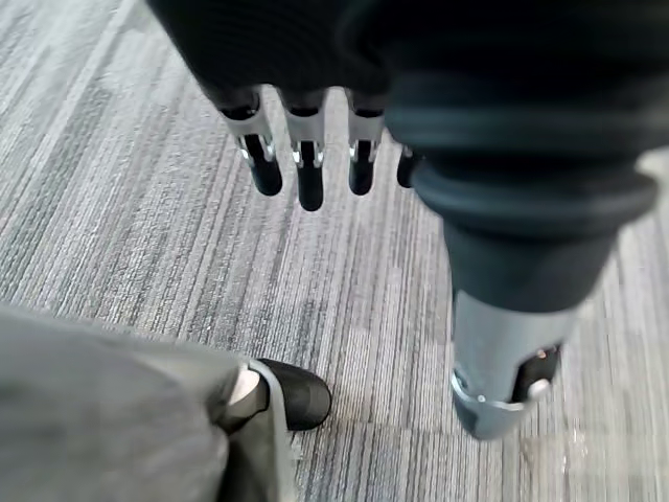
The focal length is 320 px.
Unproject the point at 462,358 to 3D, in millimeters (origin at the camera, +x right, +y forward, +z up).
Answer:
(28, 74, -23)

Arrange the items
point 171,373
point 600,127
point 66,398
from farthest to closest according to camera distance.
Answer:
point 171,373, point 66,398, point 600,127

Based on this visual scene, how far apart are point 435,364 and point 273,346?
0.682 ft

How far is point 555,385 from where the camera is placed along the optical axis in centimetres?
44.2

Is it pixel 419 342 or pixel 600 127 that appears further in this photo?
pixel 419 342

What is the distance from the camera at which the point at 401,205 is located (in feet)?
1.55

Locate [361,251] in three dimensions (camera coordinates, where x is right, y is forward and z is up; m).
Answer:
(0.022, 0.432, 0.011)

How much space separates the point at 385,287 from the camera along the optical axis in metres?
0.42

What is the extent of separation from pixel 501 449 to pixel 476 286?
444 millimetres

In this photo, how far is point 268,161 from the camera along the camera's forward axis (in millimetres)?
156

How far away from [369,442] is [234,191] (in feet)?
1.15

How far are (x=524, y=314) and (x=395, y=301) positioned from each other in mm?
365

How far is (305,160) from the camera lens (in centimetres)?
15.7

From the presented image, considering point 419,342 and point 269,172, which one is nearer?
point 269,172

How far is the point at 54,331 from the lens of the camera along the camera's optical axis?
8.4 cm

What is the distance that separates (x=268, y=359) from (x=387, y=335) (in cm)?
15.0

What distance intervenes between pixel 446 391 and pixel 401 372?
0.212ft

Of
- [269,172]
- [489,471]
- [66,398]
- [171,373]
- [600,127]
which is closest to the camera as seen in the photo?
[600,127]

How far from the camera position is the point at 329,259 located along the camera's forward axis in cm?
41.7

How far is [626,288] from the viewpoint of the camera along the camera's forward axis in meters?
0.53

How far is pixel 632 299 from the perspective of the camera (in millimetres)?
527

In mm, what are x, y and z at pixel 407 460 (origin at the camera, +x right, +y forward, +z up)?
(72, 368, -235)
